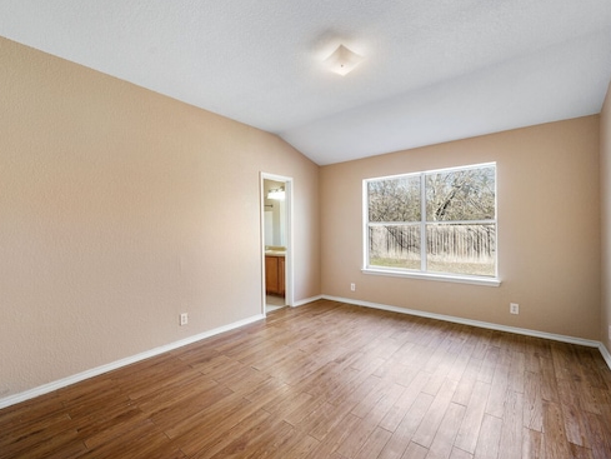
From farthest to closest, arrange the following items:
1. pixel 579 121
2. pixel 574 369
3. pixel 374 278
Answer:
pixel 374 278
pixel 579 121
pixel 574 369

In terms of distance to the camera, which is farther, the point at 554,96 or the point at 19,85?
the point at 554,96

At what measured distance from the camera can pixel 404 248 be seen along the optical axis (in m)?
4.34

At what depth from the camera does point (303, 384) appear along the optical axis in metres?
2.27

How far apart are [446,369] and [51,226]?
11.8 feet

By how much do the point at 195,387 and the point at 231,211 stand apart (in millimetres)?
2035

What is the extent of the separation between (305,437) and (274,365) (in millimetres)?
939

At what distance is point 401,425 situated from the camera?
5.93 feet

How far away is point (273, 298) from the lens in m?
5.17

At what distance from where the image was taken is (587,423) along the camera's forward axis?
1.86 m

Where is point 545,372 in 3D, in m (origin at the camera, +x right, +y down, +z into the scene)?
(2.07, 1.24, 2.51)

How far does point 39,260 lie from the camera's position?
2.06 meters

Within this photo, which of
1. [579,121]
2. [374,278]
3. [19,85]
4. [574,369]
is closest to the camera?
[19,85]

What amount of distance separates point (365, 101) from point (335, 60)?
41.5 inches

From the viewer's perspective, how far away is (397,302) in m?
4.27

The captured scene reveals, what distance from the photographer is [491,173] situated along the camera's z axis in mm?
3638

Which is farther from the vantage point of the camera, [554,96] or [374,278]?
[374,278]

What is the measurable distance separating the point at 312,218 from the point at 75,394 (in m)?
3.78

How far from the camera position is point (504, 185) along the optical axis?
11.4 ft

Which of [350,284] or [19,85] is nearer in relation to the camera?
[19,85]

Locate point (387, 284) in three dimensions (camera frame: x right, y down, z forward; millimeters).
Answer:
(1263, 861, 4369)

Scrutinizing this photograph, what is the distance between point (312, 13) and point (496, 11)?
1.22m

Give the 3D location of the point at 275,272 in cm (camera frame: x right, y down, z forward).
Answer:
(-59, 80, 514)
